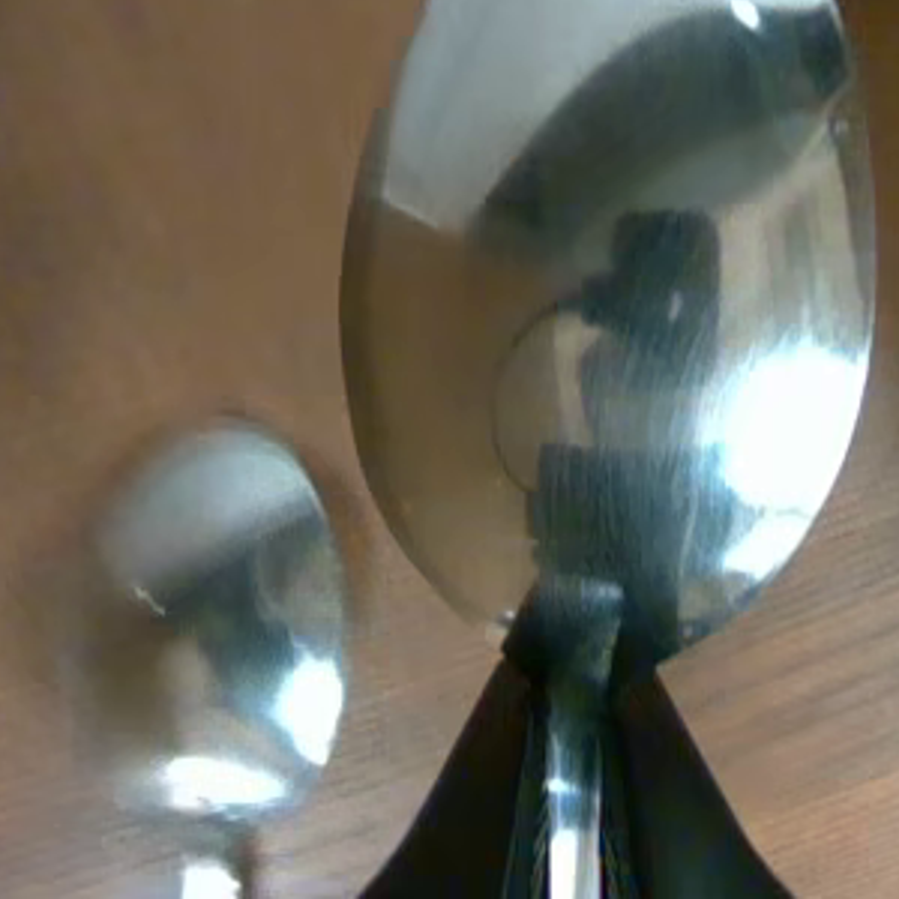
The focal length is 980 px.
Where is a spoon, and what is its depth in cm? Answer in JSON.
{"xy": [211, 669], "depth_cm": 17.8}
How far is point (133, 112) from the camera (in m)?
0.162
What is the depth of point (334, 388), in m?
0.172
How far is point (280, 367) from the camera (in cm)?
17.1
